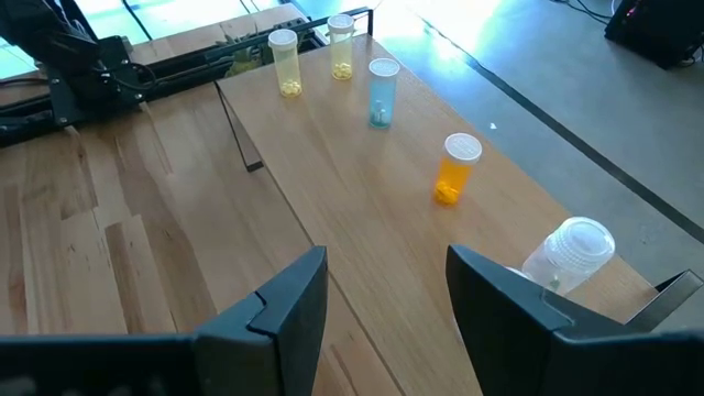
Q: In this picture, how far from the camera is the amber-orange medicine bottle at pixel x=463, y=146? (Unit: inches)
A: 10.0in.
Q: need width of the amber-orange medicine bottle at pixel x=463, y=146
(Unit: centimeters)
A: 2.2cm.
